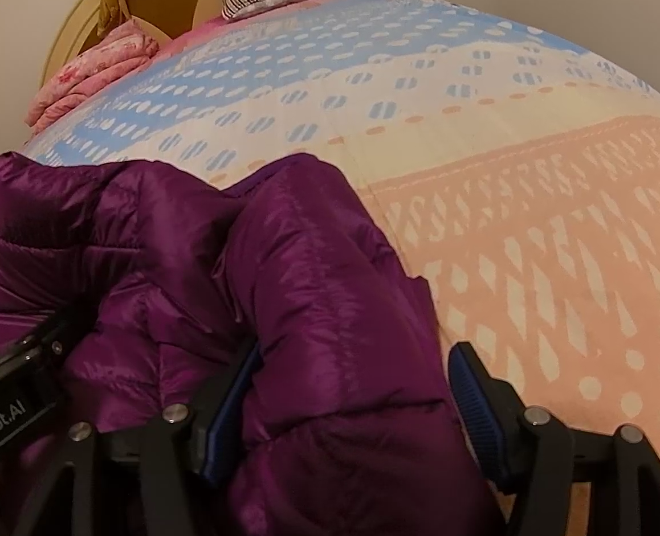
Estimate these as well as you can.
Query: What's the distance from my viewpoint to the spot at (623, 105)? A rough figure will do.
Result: 21 centimeters
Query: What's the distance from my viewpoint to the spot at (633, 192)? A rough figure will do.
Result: 15 centimeters
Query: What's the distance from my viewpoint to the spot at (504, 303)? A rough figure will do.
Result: 13 centimeters
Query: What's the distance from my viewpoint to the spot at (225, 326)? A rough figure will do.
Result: 12 centimeters
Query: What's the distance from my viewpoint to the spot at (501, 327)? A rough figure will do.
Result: 13 centimeters
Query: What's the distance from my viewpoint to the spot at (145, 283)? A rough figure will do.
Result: 12 centimeters
